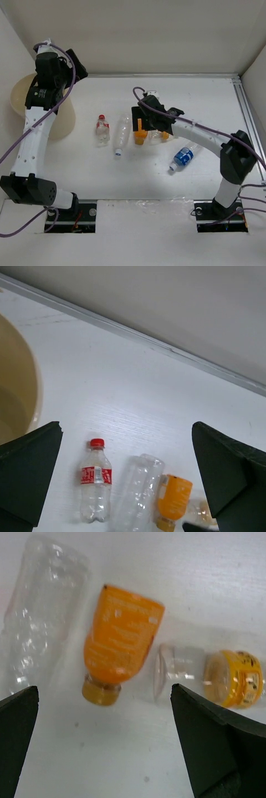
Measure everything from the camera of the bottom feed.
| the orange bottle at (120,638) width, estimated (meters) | 0.06 |
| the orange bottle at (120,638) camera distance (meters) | 0.20 |
